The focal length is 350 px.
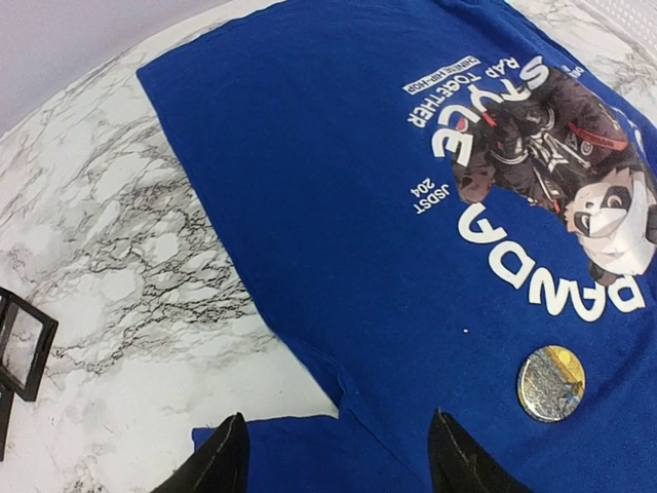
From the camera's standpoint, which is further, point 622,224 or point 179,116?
point 179,116

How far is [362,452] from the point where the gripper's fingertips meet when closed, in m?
0.082

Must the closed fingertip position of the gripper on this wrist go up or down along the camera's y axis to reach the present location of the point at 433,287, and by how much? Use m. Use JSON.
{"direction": "up", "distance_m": 0.034}

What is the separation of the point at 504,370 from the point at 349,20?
35.3cm

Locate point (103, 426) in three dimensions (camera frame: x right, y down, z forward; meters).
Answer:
(-0.151, 0.112, 0.171)

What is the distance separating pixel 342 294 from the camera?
0.194 metres

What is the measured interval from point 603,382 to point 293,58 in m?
0.355

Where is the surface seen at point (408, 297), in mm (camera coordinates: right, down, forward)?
(41, 25, 190)

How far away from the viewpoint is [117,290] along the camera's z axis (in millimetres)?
209

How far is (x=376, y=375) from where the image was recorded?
0.569 ft

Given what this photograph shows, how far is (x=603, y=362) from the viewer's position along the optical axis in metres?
0.161

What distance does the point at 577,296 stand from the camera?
180 millimetres

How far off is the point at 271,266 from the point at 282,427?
93mm

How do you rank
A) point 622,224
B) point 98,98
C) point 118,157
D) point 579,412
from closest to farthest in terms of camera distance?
point 579,412
point 622,224
point 118,157
point 98,98

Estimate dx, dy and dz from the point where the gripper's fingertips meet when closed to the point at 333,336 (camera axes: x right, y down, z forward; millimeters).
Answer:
(-2, -8, 92)

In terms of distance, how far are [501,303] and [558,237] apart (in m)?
0.066

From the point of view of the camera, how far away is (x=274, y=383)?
0.179 metres

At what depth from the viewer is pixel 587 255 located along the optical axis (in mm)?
190

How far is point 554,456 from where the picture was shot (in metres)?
0.144

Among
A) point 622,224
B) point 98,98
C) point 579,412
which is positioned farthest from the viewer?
point 98,98

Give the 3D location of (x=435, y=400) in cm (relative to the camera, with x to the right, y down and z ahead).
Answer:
(5.3, 7.7, 16.5)

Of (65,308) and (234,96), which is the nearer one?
(65,308)

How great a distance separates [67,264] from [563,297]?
14.12 inches

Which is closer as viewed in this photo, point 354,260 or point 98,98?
point 354,260

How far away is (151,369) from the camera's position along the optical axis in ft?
0.610

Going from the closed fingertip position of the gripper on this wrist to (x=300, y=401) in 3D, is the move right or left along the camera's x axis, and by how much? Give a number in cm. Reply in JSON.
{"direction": "left", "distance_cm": 2.0}

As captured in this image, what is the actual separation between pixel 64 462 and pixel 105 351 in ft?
0.305
